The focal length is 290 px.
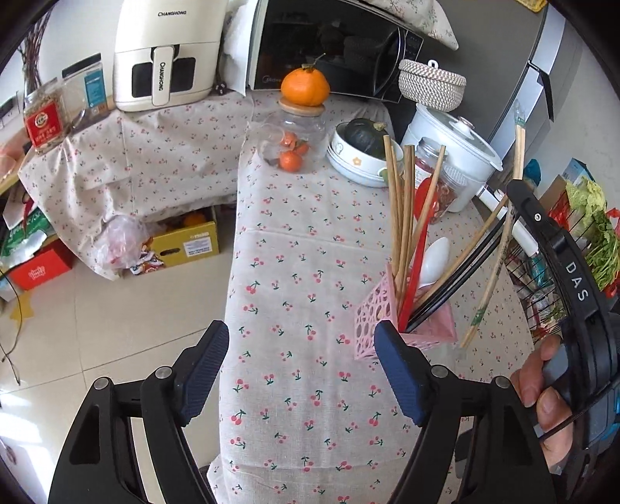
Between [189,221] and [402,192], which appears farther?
[189,221]

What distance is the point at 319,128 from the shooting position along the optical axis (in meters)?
0.402

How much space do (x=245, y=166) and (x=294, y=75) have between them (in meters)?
0.212

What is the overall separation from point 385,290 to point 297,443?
0.185m

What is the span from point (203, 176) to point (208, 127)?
11.9 centimetres

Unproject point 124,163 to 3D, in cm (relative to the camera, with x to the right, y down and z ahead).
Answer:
(-36.2, -20.0, 35.4)

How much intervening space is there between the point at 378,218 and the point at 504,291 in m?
0.348

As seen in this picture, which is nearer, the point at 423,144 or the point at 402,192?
the point at 402,192

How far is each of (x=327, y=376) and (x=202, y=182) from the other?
0.496 metres

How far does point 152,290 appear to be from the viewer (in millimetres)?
559

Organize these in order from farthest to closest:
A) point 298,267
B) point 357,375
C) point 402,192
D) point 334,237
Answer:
point 334,237 → point 298,267 → point 357,375 → point 402,192

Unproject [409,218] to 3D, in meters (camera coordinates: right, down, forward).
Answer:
(0.082, -0.033, 0.168)

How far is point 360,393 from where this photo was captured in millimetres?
238

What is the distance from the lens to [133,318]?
503mm

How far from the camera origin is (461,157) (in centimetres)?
35.1

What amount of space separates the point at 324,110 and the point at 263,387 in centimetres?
43.2

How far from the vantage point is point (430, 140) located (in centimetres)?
34.9

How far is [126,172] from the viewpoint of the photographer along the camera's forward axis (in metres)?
0.366

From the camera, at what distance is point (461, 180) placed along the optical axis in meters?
0.351

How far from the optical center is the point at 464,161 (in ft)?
1.160

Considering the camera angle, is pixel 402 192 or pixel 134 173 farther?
pixel 134 173

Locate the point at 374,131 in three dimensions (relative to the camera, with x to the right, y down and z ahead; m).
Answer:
(0.140, -0.253, 0.398)

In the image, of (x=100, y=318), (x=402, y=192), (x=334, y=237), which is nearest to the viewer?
(x=402, y=192)
